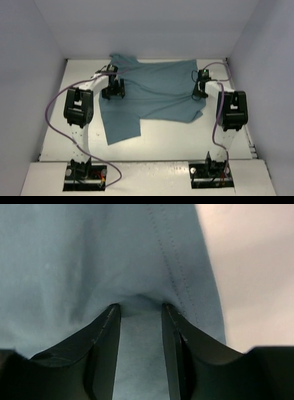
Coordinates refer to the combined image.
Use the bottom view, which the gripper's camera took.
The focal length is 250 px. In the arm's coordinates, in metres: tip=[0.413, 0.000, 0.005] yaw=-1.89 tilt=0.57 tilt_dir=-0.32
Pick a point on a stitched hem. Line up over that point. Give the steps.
Stitched hem: pixel (161, 231)
Where the gripper would land: (140, 305)
Gap right in the picture ≈ 0.012 m
Gap up in the picture ≈ 0.045 m
Picture right, in the arm's axes = (cos(yaw), sin(yaw)) = (cos(-1.89), sin(-1.89)) = (-0.314, -0.949)
Picture up, in the arm's axes = (-sin(yaw), cos(yaw)) = (0.949, -0.314)
Move = gap right × picture right + gap up × picture up = 0.012 × (-0.314, -0.949) + 0.045 × (0.949, -0.314) = (0.039, -0.026) m
Goal = tip + move = (0.413, 0.000) + (0.039, -0.026) = (0.452, -0.026) m
Distance to move = √(0.039² + (-0.026)²) = 0.047 m
Lined up to begin with (within 0.02 m)? 0.047 ≥ 0.02, so no
